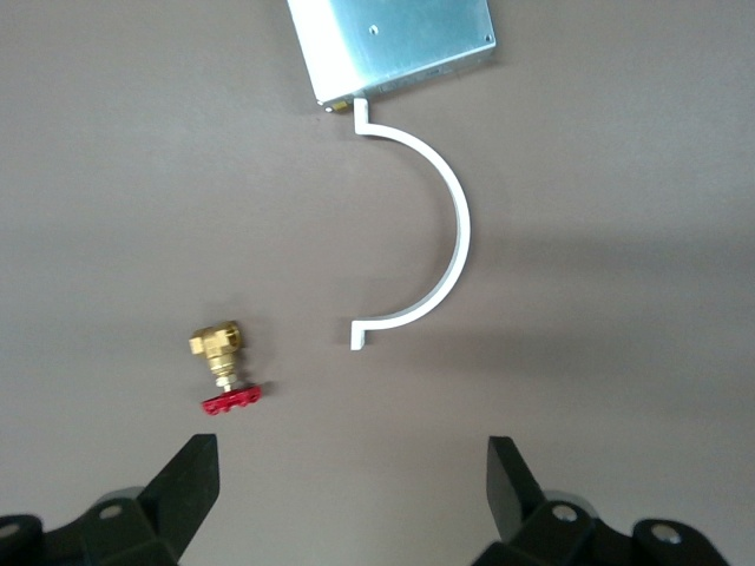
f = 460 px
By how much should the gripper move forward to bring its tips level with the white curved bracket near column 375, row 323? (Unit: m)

About 0.213 meters, forward only.

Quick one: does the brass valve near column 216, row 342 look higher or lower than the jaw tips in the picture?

The brass valve near column 216, row 342 is higher in the picture.

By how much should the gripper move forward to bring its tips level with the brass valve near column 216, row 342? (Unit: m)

About 0.226 meters, forward only.

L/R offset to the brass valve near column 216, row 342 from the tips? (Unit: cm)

13.1 centimeters left to line up with the brass valve near column 216, row 342.

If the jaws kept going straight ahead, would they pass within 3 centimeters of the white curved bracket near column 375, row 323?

Yes

